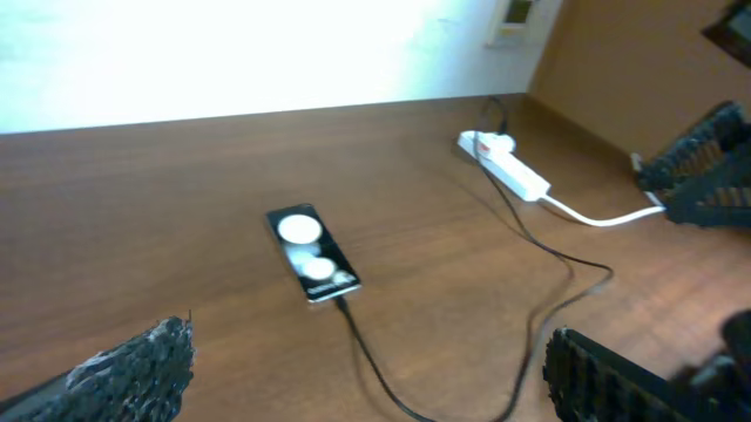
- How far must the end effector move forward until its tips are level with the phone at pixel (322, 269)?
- 13.0 in.
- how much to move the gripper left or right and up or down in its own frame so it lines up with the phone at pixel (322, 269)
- Left by 2.7 in, down by 8.1 in.
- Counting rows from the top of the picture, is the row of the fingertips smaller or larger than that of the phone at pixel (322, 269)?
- Larger.
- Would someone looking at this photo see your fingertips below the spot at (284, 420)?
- No.
